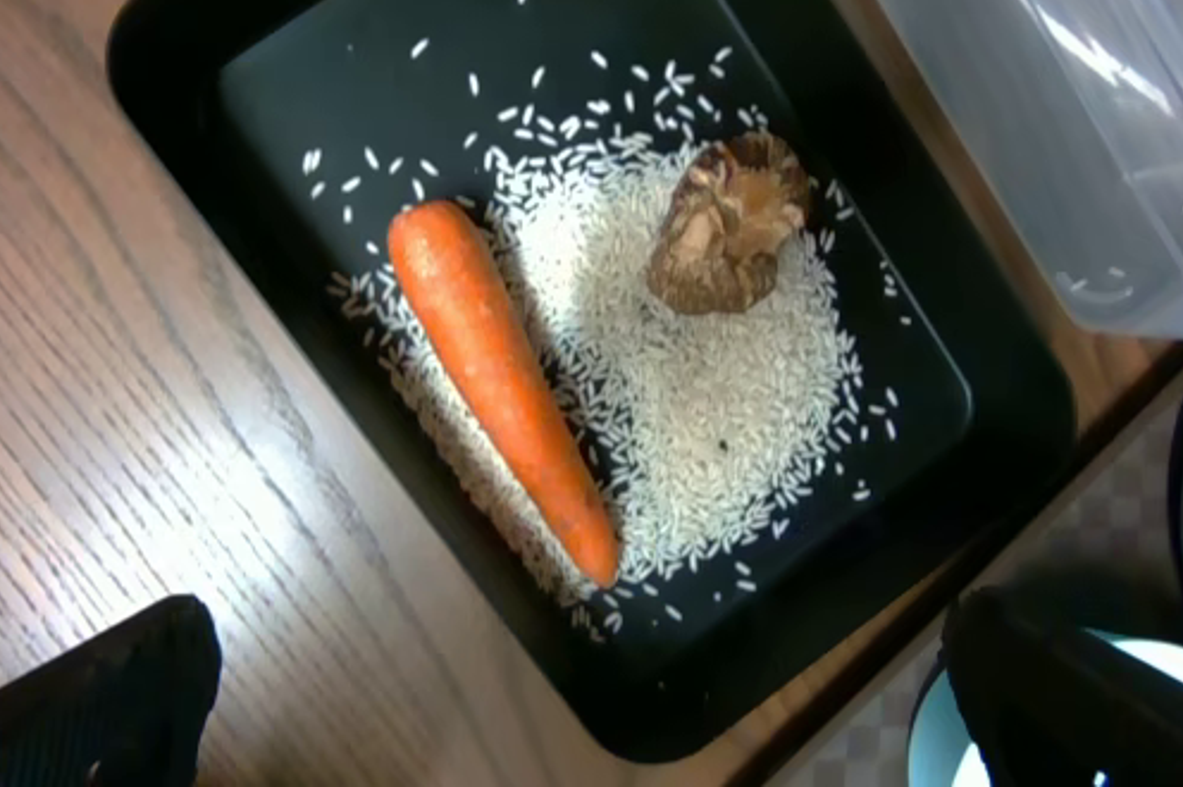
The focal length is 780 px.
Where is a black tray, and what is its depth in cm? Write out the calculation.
Location: (263, 70)
Opposite edges: (353, 417), (862, 55)
Size in the image = √((862 − 353)² + (417 − 55)²) = 625 px
True size ≈ 19.3 cm
Distance from the camera = focal length × true size / size in the image = 780 × 19.3 / 625 = 24.1 cm
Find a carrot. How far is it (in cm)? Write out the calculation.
Location: (444, 263)
Opposite edges: (415, 209), (603, 584)
Size in the image = √((603 − 415)² + (584 − 209)²) = 419 px
True size ≈ 13.3 cm
Distance from the camera = focal length × true size / size in the image = 780 × 13.3 / 419 = 24.8 cm
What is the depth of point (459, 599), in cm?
26.4
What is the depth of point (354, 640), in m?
0.261
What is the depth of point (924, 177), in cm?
24.3
